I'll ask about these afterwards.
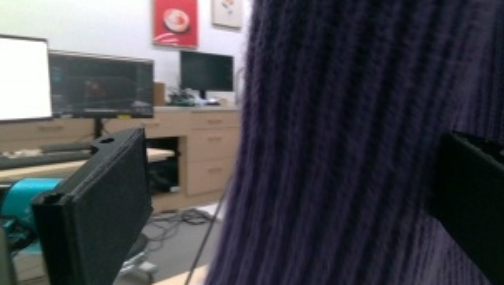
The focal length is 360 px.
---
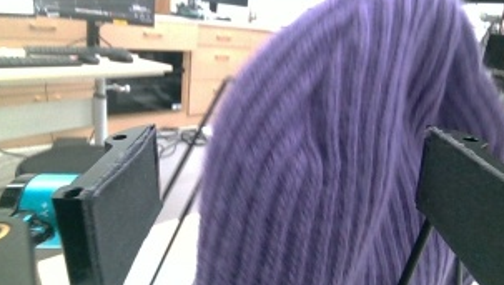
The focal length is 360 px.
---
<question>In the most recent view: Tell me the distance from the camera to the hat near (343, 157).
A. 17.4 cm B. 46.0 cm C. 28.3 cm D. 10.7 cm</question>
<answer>D.</answer>
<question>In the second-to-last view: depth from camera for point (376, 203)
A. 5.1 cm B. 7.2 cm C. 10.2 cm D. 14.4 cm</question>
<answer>C.</answer>
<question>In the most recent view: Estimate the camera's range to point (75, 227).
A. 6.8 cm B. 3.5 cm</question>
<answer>A.</answer>
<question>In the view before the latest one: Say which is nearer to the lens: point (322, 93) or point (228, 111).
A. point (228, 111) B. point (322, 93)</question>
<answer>B.</answer>
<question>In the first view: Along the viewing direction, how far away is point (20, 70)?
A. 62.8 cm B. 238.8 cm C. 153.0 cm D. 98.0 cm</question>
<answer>C.</answer>
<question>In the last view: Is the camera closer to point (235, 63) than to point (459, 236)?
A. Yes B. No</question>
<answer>B.</answer>
